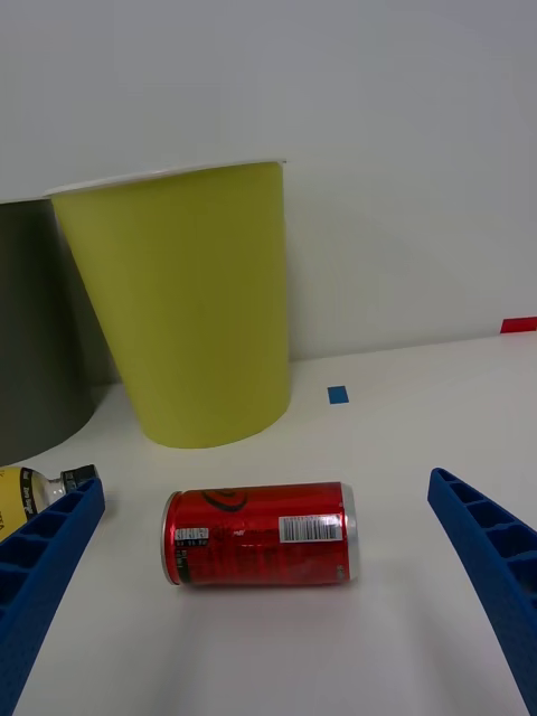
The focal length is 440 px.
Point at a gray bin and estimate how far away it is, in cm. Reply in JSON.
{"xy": [34, 337], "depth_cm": 39.8}
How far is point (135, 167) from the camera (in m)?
0.463
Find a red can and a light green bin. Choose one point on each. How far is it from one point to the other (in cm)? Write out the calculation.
Red can: at (261, 534), depth ≈ 23.0 cm
Light green bin: at (196, 303), depth ≈ 33.7 cm
Offset in the image plane ≈ 14.4 cm
Depth offset = 33.7 − 23.0 = 10.7 cm
Straight-line distance = √(offset in the image plane² + depth offset²) = √(14.4² + 10.7²) = 17.9 cm
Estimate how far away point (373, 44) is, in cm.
42.1
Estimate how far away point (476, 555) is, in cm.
11.3
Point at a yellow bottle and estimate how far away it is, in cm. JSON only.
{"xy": [27, 489], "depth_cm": 27.9}
